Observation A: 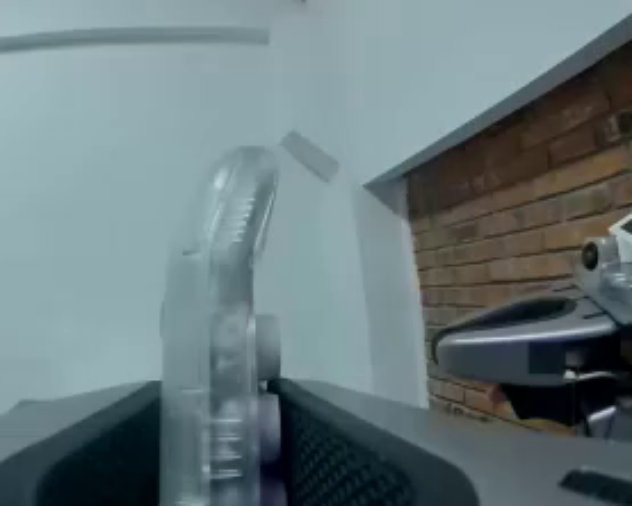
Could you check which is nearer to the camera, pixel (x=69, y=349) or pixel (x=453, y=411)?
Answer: pixel (x=69, y=349)
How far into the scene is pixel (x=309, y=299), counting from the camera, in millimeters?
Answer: 1313
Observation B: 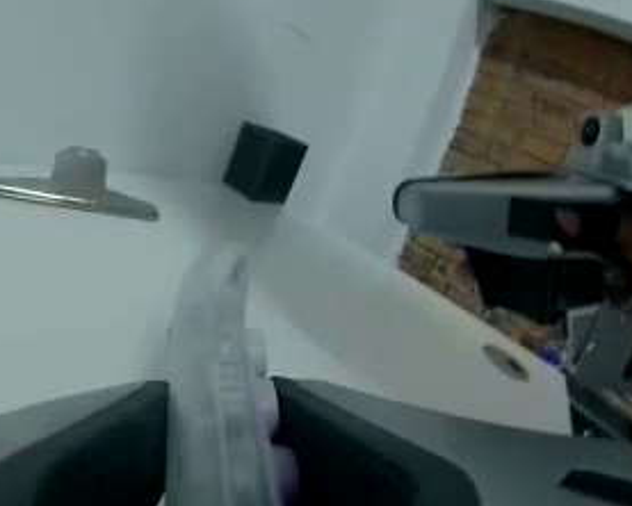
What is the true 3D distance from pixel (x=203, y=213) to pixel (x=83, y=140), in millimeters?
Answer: 199
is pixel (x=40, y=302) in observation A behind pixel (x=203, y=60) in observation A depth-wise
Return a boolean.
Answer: False
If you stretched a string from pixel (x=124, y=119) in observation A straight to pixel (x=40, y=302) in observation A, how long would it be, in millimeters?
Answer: 762
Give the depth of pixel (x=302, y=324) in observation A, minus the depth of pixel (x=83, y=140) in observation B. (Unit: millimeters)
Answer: 919
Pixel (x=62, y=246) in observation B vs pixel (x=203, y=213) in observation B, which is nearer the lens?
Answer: pixel (x=62, y=246) in observation B
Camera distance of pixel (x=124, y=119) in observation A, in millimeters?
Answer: 1110
